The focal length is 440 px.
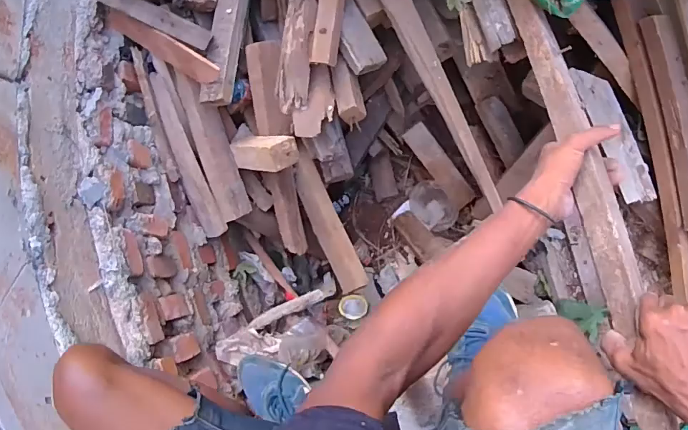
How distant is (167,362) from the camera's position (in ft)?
2.195

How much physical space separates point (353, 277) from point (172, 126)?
1.594ft

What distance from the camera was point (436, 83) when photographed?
73.8 cm

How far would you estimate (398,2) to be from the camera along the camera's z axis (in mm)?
726

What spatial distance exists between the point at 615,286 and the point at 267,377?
1.703 ft

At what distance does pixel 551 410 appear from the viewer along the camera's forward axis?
7.56 inches

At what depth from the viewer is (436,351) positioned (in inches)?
13.84

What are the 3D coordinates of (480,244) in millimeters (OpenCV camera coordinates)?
(120, 27, 377)

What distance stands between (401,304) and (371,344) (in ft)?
0.140

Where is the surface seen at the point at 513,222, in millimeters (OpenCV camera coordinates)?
(154, 9, 383)

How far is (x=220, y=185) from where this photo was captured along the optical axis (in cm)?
87.2

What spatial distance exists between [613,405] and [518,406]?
2.21 inches

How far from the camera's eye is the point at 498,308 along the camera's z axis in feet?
1.901

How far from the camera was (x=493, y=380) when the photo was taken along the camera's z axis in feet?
0.708

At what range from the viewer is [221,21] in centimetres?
81.2

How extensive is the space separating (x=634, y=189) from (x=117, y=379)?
77.5 cm

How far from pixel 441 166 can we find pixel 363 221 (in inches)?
10.77

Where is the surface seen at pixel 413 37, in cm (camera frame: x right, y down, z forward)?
(11.5, -31.5, 73.2)
